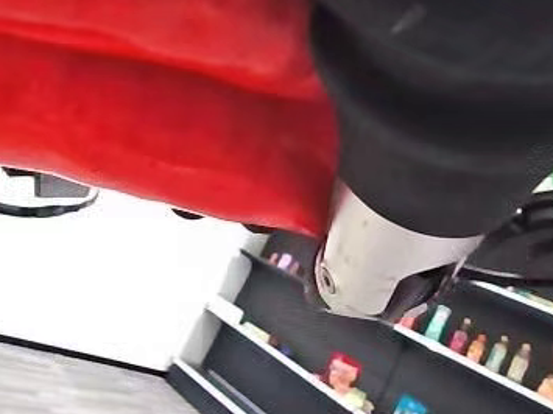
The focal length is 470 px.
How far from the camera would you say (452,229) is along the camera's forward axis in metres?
0.085

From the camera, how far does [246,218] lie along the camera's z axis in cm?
9.6

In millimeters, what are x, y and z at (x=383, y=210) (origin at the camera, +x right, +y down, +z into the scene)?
(19, 1, 86)

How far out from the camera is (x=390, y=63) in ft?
0.209

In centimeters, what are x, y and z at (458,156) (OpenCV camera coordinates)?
(2.5, -0.7, 6.8)

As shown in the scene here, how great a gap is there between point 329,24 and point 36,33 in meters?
0.049

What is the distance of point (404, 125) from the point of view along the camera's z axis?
6.7cm

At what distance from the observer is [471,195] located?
78 millimetres

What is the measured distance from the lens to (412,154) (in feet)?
0.238

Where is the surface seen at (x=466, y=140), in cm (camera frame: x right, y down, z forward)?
(2.6, -0.9, 6.6)

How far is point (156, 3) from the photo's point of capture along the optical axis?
0.072m

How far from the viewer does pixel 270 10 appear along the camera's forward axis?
2.93 inches

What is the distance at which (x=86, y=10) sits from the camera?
2.81 inches
